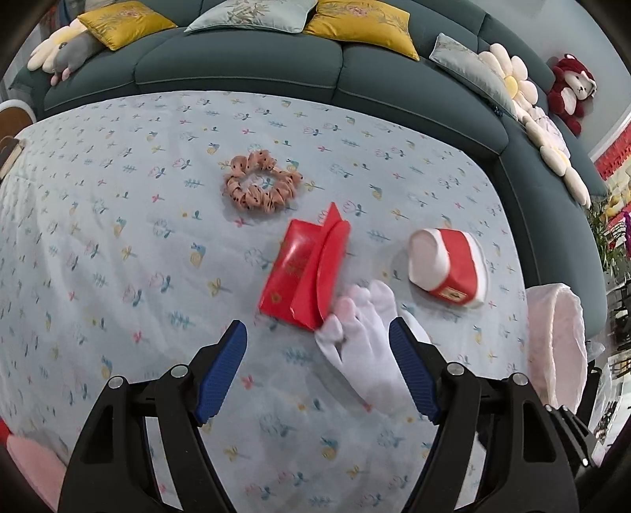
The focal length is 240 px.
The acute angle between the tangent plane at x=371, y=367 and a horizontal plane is 21°.
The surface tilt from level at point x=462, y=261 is 9°.
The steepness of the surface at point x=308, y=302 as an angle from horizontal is 35°.
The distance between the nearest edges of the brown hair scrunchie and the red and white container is 11.4 cm.
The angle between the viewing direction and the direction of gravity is 27°.
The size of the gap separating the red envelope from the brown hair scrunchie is 2.5 cm.
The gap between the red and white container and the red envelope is 6.3 cm.
